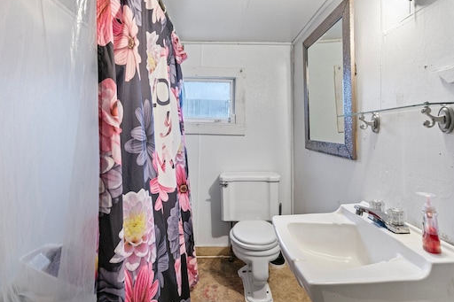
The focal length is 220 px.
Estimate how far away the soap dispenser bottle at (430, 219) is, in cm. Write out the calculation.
Edges: (426, 192), (432, 254)
Physical size ≈ 19.4 cm
Apparent size = √((432 - 426)² + (254 - 192)²) = 62 px
Distance from the camera = focal length · physical size / apparent size = 220 · 19.4 / 62 = 68.8 cm
